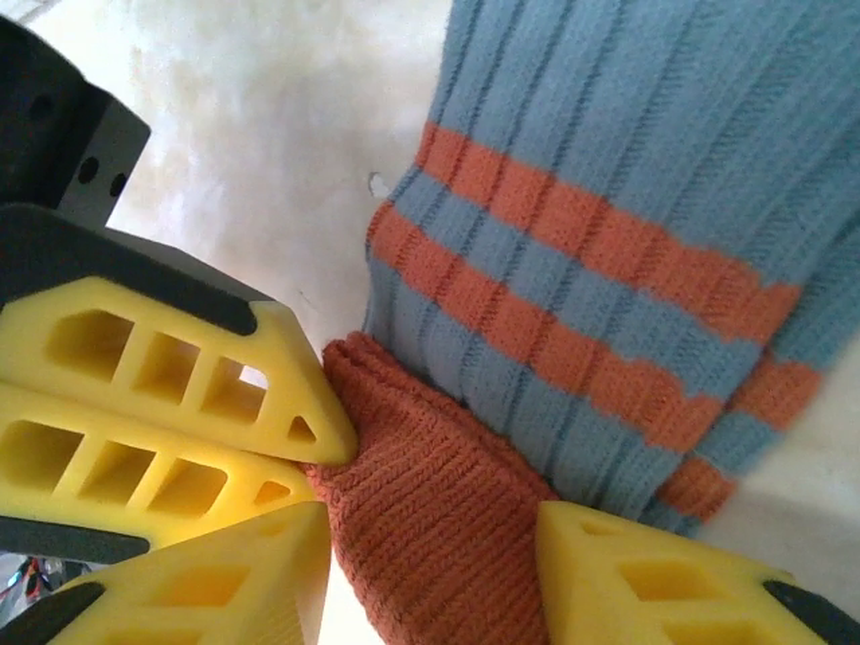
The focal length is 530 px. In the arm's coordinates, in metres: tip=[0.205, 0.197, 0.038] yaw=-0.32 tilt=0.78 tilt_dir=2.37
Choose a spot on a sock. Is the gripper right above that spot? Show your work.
Sock: at (622, 202)
Going straight down, the gripper lands at: (442, 522)
Offset right in the image ≈ 0.024 m
Offset up in the image ≈ 0.057 m
Image right, in the arm's axes = (cos(yaw), sin(yaw)) = (cos(-0.32), sin(-0.32)) = (0.949, -0.315)
Image up, in the arm's axes = (-sin(yaw), cos(yaw)) = (0.315, 0.949)
Move = offset right · image right + offset up · image up = 0.024 · (0.949, -0.315) + 0.057 · (0.315, 0.949) = (0.041, 0.047) m
Target = tip + move = (0.205, 0.197) + (0.041, 0.047) = (0.246, 0.244) m
Length of the move = √(0.041² + 0.047²) = 0.062 m
Lined up (within 0.02 m)? 0.062 ≥ 0.02, so no
